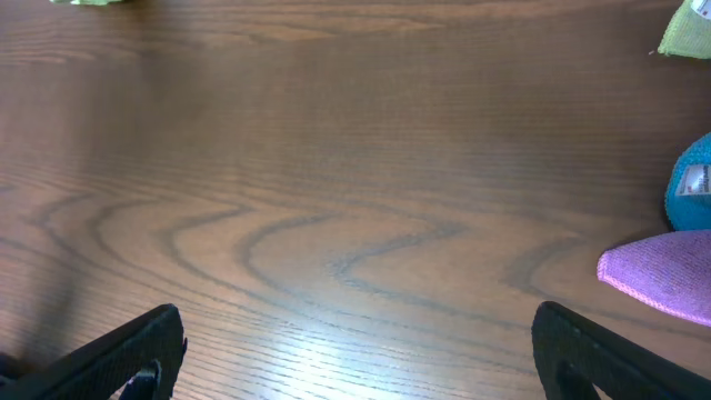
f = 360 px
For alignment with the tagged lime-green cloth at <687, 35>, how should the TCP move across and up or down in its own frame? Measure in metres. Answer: Shift 0.225 m to the right and 0.071 m up.
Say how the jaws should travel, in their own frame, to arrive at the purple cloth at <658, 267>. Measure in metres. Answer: Using the gripper's own axes, the move from the fingertips to the purple cloth at <658, 267> is 0.187 m to the right, 0.058 m down and 0.111 m forward.
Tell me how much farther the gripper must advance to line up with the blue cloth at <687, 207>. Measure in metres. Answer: Roughly 0.136 m.
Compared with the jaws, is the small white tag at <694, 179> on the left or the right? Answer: It's right for the small white tag at <694, 179>.
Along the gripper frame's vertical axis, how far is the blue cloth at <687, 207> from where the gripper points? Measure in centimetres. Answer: For the arm to point straight at the blue cloth at <687, 207>, its up/down shift in gripper coordinates is 2.9 cm down.
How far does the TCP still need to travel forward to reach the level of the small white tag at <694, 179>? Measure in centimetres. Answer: Close to 14.2 cm.
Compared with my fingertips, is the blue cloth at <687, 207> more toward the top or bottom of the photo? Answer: The blue cloth at <687, 207> is nearer the top of the photo than the fingertips.
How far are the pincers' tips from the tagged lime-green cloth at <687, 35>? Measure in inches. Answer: Approximately 12.1 in.
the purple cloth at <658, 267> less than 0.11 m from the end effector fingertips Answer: No
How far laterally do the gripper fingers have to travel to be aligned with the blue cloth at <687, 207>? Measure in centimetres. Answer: Around 21.4 cm to the right.
